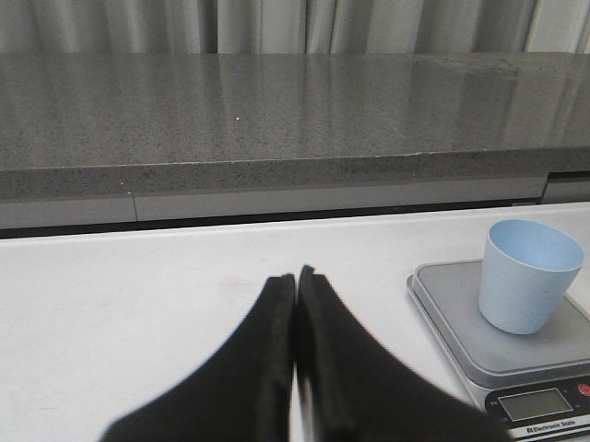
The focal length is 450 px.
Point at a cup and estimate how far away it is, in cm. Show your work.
Location: (529, 288)
Opposite edges: (517, 334), (541, 223)
Size in pixels = √((541 - 517)² + (334 - 223)²) = 114 px
Actual size ≈ 10.0 cm
Distance = focal length × actual size / size in pixels = 450 × 10.0 / 114 = 39.5 cm
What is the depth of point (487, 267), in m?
0.40
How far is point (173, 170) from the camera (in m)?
0.56
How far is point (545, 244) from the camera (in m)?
0.41
